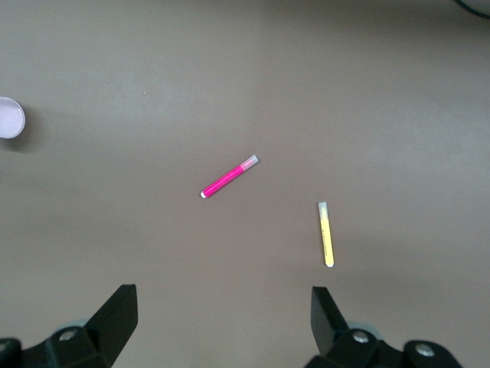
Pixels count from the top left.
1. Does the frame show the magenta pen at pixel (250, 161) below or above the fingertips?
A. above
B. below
A
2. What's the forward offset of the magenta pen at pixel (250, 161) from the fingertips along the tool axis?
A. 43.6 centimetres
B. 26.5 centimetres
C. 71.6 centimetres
A
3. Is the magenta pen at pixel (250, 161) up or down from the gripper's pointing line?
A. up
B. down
A
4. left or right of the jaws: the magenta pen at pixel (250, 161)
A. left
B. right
B
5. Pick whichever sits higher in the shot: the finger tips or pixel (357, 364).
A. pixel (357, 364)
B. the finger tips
B
